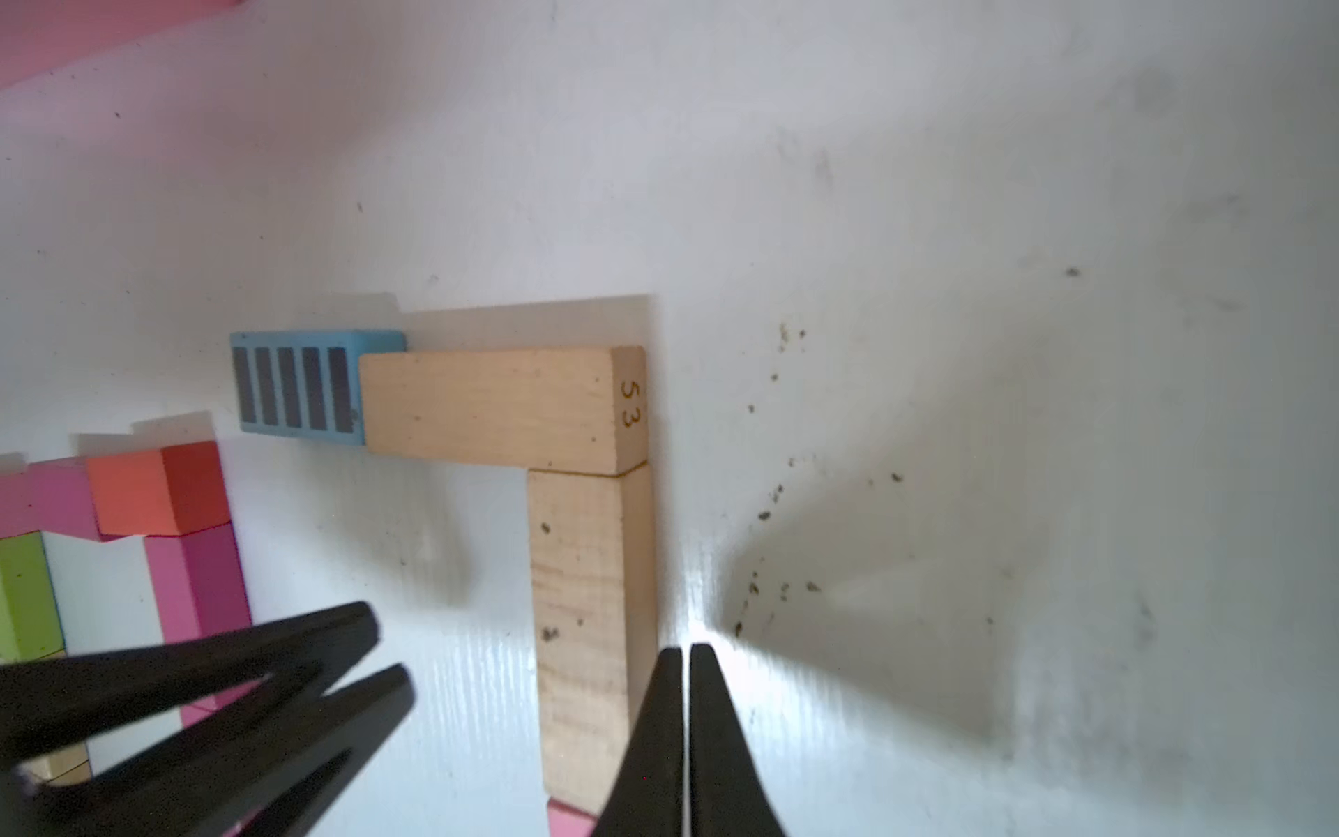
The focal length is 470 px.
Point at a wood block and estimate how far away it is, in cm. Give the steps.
Location: (537, 408)
Edges: (502, 352), (505, 465)
Size in pixels = sqrt((505 - 502)^2 + (465 - 352)^2) = 113 px
Actual size ≈ 2.4 cm
Depth = focal length * actual size / size in pixels = 470 * 2.4 / 113 = 10.0 cm
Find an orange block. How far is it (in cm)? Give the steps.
Location: (160, 492)
Edges: (152, 450), (164, 535)
Size in pixels = sqrt((164 - 152)^2 + (535 - 450)^2) = 86 px
Actual size ≈ 2.8 cm
Depth = focal length * actual size / size in pixels = 470 * 2.8 / 86 = 15.3 cm
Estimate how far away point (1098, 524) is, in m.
0.082
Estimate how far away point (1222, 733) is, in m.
0.079
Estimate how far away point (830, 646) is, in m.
0.101
